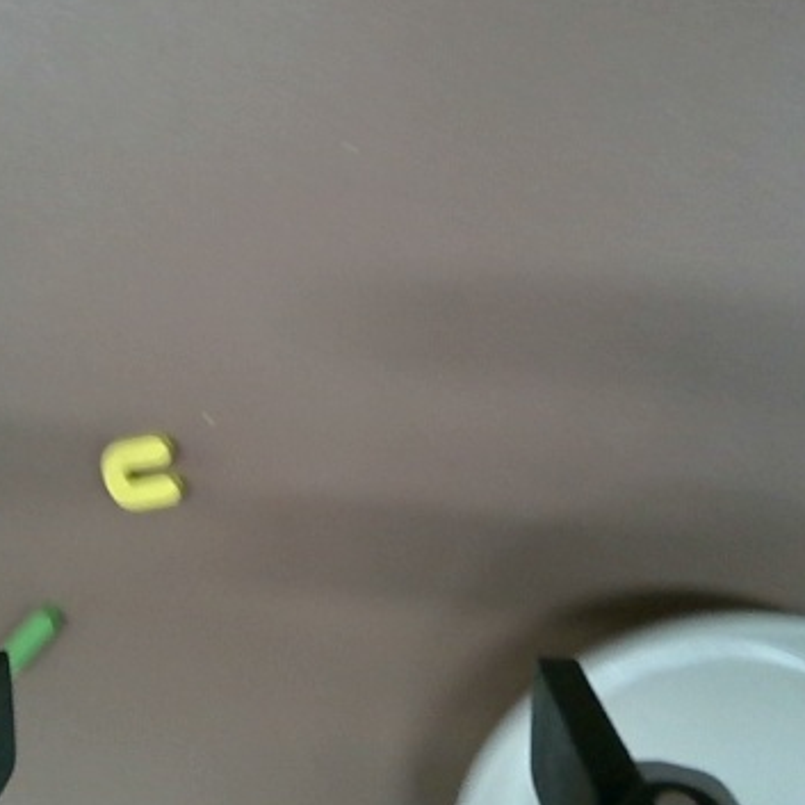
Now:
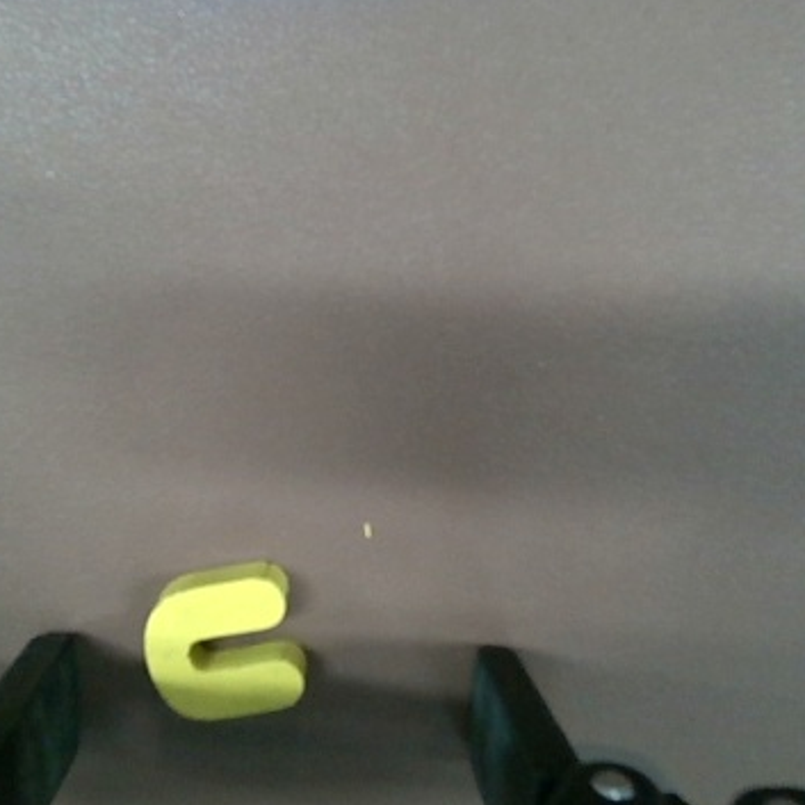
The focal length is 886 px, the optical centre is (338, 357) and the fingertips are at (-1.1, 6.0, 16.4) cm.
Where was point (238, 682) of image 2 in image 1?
[149, 492]
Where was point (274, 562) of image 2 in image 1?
[165, 433]
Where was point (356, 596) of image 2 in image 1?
[205, 453]
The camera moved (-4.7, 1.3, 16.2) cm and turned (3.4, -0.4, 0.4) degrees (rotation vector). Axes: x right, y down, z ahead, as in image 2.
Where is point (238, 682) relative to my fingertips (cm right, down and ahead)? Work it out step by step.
In image 1: (149, 492)
Lens distortion: small
Corrected for the turn = (149, 492) rotated by (-3.4, 0.4, -0.4) degrees = (155, 547)
Parallax in y = 547 - 682 = -135 px
Pixels from centre = 547 - 357 = 190 px
Depth = (focal length * move down - pixels from centre * move ahead) / parallax = (886 * 1.3 - 190 * 16.2) / (-135) = (1151.8 - 3078) / (-135) = -1926.2 / (-135) = 14.3 cm
Right of the camera = (x - centre x) * depth / focal length = (238 - 338) * 14.3 / 886 = -1.6 cm
Down from the camera = (y - centre y) * depth / focal length = (682 - 357) * 14.3 / 886 = 5.2 cm
From the fingertips = (right, down, depth) - fingertips = (-1.6, 5.2, 14.3) - (-1.1, 6.0, 16.4) = (-0.5, -0.8, -2.1) cm
Between the fingers? yes
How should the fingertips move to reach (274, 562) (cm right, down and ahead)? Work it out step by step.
In image 1: (165, 433)
Lens distortion: small
Corrected for the turn = (165, 433) rotated by (-3.4, 0.4, -0.4) degrees = (171, 487)
Parallax in x = 171 - 274 = -103 px
Pixels from centre = 171 - 338 = -167 px
Depth = (focal length * move right - pixels from centre * move ahead) / parallax = (886 * (-4.7) - (-167) * 16.2) / (-103) = (-4164.2 - (-2705.4)) / (-103) = -1458.8 / (-103) = 14.2 cm
Right of the camera = (x - centre x) * depth / focal length = (274 - 338) * 14.2 / 886 = -1.0 cm
Down from the camera = (y - centre y) * depth / focal length = (562 - 357) * 14.2 / 886 = 3.3 cm
From the fingertips = (right, down, depth) - fingertips = (-1.0, 3.3, 14.2) - (-1.1, 6.0, 16.4) = (0.1, -2.7, -2.2) cm
Between the fingers? no
